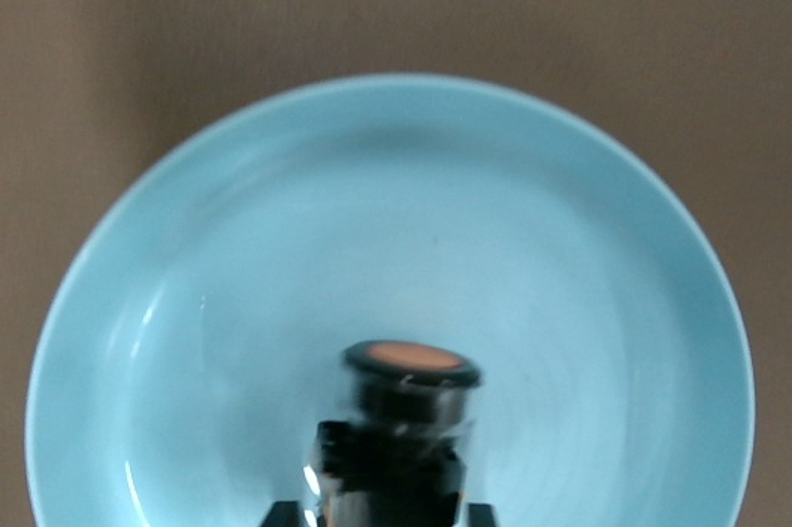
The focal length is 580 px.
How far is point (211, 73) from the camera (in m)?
0.143
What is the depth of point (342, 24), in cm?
14.5
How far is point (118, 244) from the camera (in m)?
0.134
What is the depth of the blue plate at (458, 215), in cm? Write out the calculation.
Actual size ~ 17.3 cm
Edges: (44, 331), (746, 347)
Size in the image = sqrt((746 - 44)**2 + (347 - 331)**2) = 702 px
Depth = focal length * actual size / size in the image = 580 * 17.3 / 702 = 14.3 cm
